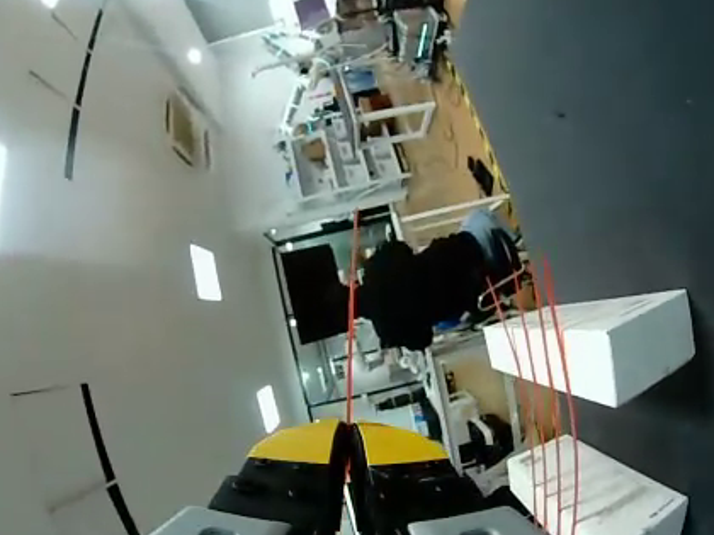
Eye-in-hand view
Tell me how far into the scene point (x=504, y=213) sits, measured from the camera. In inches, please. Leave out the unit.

83.1

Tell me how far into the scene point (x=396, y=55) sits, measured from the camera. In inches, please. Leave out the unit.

90.9

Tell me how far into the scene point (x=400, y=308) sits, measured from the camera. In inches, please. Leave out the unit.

61.7

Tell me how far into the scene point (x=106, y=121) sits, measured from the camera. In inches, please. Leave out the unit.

84.3

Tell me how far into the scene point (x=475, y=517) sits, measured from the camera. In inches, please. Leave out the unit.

2.0

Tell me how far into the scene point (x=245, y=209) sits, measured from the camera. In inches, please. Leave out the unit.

194.4

